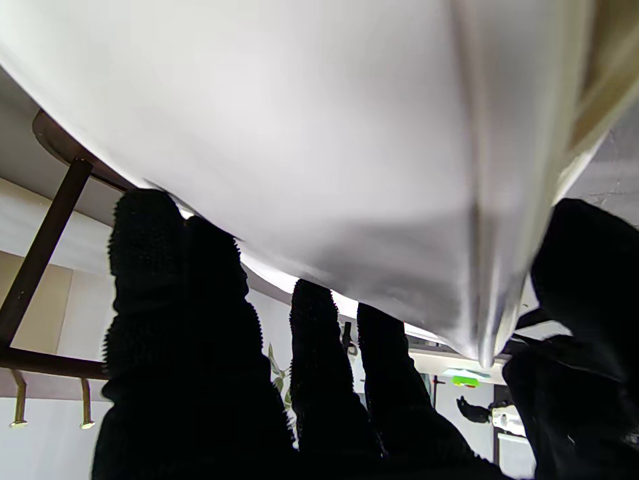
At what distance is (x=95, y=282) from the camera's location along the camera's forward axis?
49.9 centimetres

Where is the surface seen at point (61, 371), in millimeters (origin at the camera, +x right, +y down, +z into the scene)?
(-192, 97, 264)

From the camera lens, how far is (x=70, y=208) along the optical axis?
28.3 cm

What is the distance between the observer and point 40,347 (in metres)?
0.409

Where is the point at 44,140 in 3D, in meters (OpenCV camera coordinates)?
(-0.202, -0.073, 0.259)

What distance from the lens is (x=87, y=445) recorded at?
0.460 metres

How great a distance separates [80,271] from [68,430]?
19.7cm

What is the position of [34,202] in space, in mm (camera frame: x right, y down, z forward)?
(-342, -45, 424)

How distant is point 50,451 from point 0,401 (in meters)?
0.091

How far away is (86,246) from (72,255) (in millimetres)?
25

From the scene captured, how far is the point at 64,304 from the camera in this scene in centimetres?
45.2

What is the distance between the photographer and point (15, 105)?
247 millimetres

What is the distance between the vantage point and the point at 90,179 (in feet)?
1.120

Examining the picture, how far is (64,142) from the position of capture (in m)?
0.261

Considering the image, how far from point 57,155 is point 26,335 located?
0.245 metres

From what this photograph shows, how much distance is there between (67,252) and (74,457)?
25.7cm

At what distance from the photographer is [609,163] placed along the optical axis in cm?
19.5
